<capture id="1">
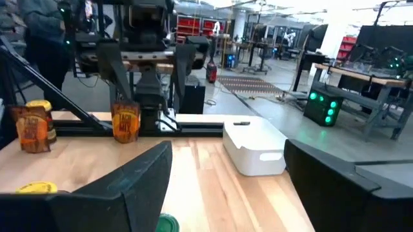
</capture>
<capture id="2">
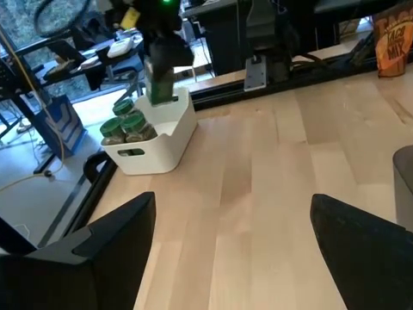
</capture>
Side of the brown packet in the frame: right.
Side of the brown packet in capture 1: left.
